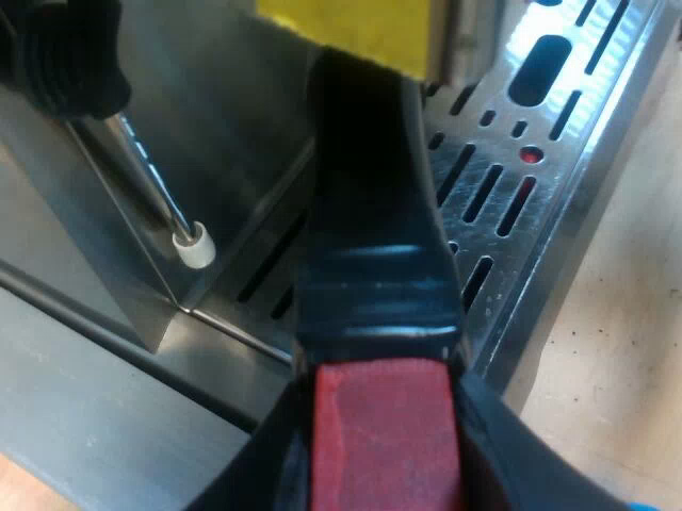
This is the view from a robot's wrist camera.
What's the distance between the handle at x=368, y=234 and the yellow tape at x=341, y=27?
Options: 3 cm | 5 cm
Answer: 3 cm
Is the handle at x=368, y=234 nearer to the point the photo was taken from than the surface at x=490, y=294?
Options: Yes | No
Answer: Yes
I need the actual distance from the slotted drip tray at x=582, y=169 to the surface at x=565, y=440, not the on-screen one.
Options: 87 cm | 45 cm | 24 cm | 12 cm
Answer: 12 cm
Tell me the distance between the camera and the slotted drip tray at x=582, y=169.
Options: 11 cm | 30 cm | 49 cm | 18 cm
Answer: 30 cm
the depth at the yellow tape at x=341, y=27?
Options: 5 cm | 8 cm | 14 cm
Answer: 8 cm
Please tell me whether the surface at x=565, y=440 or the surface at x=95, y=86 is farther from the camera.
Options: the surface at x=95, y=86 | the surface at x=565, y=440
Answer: the surface at x=565, y=440
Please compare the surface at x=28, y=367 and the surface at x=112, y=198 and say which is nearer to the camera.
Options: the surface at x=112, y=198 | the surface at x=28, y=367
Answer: the surface at x=112, y=198
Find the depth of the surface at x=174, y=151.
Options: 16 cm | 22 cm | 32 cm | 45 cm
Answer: 22 cm
